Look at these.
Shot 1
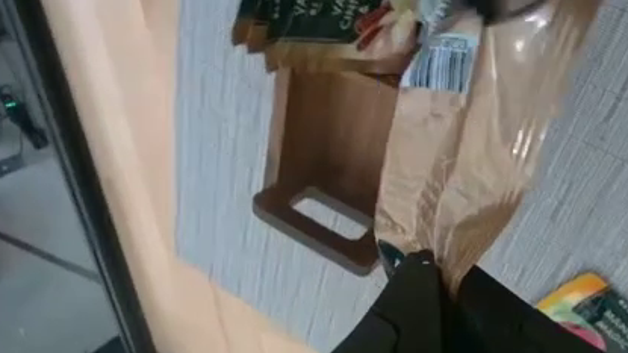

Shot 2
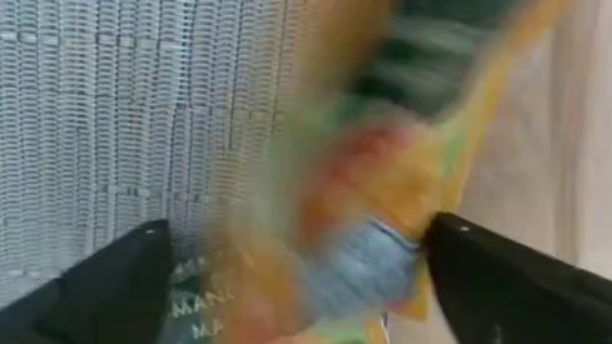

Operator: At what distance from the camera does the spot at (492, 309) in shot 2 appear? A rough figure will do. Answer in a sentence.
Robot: The depth of the spot at (492, 309) in shot 2 is 86 millimetres.
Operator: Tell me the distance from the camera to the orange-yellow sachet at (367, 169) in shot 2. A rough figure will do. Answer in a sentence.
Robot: The camera depth at the orange-yellow sachet at (367, 169) in shot 2 is 92 millimetres.
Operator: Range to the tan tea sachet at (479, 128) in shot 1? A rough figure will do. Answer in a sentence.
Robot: The photo places the tan tea sachet at (479, 128) in shot 1 at a depth of 85 millimetres.
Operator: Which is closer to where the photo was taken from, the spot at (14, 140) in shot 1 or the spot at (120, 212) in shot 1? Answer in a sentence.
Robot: Out of the spot at (14, 140) in shot 1 and the spot at (120, 212) in shot 1, closest to the camera is the spot at (120, 212) in shot 1.
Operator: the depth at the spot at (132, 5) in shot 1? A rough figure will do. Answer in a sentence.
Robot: The range from the camera to the spot at (132, 5) in shot 1 is 339 millimetres.
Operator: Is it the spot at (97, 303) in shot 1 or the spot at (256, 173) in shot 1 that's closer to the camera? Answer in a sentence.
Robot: In the comparison between the spot at (97, 303) in shot 1 and the spot at (256, 173) in shot 1, the closer to the camera is the spot at (256, 173) in shot 1.
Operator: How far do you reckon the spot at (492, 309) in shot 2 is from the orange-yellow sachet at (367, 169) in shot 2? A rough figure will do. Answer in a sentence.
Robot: The vector from the spot at (492, 309) in shot 2 to the orange-yellow sachet at (367, 169) in shot 2 has a length of 31 millimetres.
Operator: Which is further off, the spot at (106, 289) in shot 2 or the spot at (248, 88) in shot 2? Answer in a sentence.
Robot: Looking at the spot at (106, 289) in shot 2 and the spot at (248, 88) in shot 2, the one further back is the spot at (248, 88) in shot 2.
